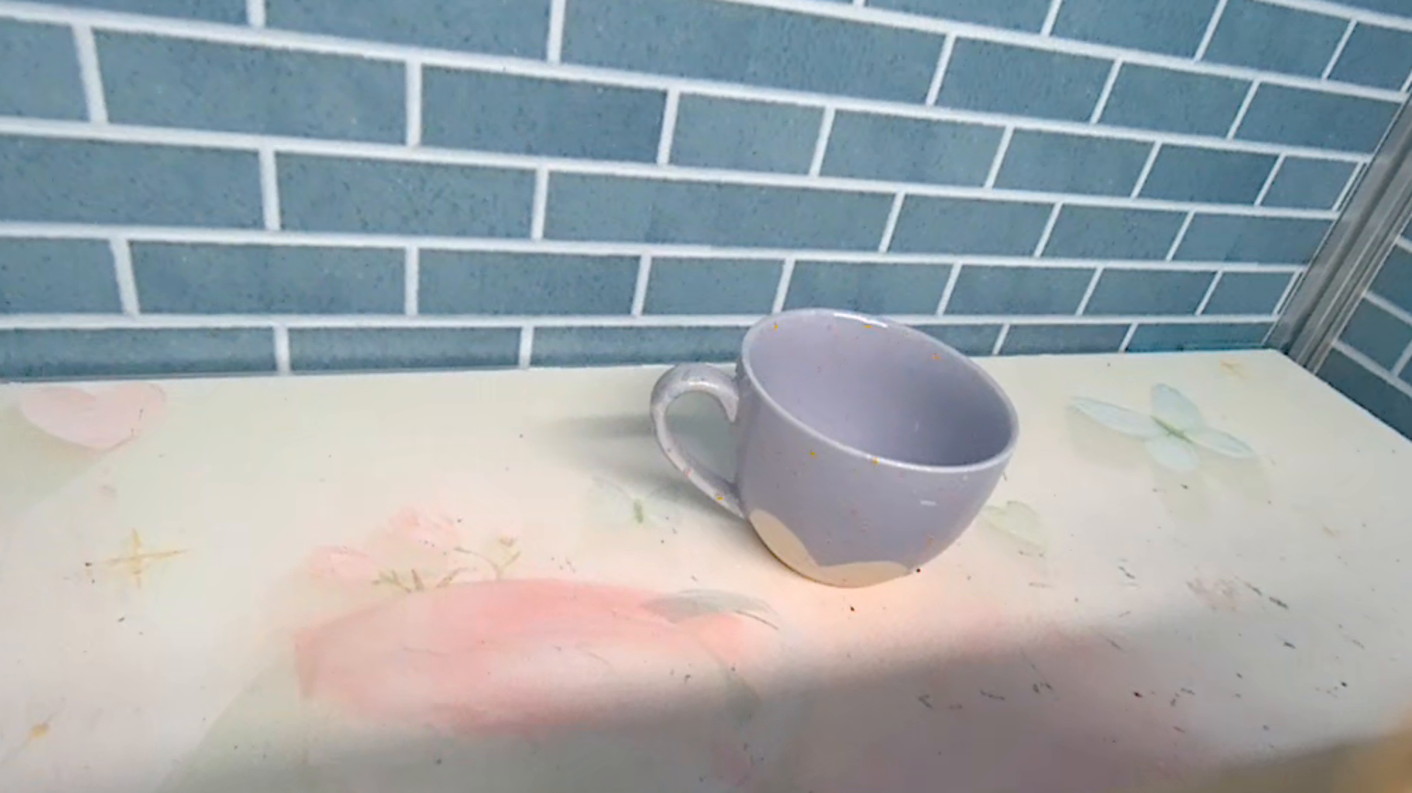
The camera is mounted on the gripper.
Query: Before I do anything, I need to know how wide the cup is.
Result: 11.8 cm
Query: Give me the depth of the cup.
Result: 35.6 cm
